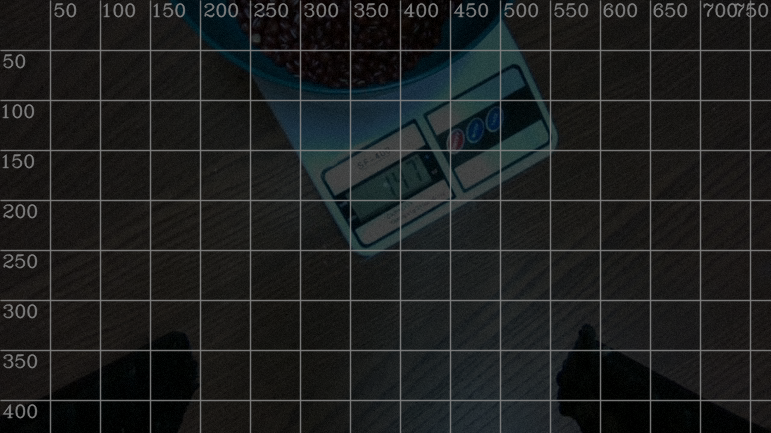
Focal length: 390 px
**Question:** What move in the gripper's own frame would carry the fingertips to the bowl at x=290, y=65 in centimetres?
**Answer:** That's 5.0 centimeters to the left, 5.4 centimeters up and 15.0 centimeters forward.

